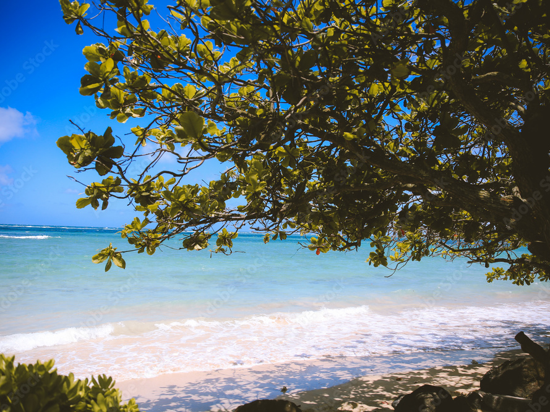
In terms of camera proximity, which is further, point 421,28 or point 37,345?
point 37,345

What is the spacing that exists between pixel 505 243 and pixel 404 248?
228cm

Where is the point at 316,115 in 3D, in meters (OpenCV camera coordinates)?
(0.34, -0.75, 2.61)

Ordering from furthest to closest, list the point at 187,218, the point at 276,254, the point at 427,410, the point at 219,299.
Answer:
the point at 276,254, the point at 219,299, the point at 427,410, the point at 187,218

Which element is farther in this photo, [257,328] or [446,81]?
[257,328]

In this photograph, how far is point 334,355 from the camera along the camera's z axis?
7.02 meters

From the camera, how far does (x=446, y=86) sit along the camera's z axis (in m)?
2.97

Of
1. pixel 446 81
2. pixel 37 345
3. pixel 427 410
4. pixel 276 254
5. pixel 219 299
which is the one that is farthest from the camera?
pixel 276 254

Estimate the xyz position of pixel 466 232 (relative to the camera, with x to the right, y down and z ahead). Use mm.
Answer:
(1930, 268, 3244)

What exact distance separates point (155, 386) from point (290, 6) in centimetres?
588

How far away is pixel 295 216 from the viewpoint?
3211 mm

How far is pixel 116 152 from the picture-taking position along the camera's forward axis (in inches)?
69.5

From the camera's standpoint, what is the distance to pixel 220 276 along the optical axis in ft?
56.4

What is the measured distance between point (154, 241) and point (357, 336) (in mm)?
7308

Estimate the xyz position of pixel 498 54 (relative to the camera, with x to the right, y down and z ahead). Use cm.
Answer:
(250, -170, 362)

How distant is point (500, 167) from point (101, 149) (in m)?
3.97

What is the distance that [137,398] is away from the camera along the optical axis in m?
4.90

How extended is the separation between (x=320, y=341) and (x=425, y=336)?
2.95 m

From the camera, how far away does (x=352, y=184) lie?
281 cm

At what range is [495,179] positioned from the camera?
12.2 ft

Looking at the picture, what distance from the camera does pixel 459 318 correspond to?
1060cm

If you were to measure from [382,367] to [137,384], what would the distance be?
4645 millimetres
